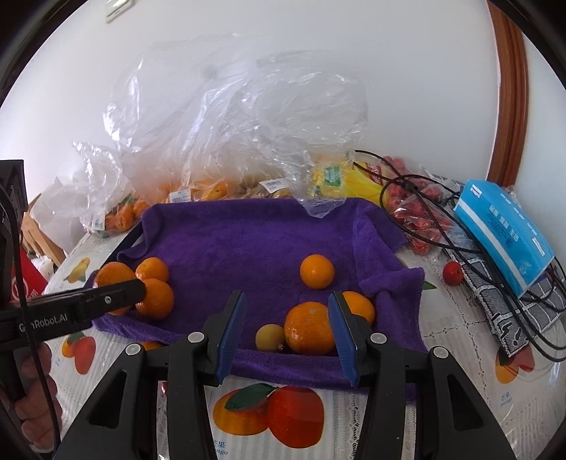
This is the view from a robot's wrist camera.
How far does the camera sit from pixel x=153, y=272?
20.4 cm

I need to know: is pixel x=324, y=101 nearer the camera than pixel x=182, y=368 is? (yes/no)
no

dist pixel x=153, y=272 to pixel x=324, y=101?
25.0 cm

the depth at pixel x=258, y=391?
13.7 cm

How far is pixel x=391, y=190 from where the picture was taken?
27.1 cm

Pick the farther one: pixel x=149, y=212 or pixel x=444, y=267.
pixel x=149, y=212

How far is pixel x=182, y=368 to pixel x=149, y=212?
32.1 cm

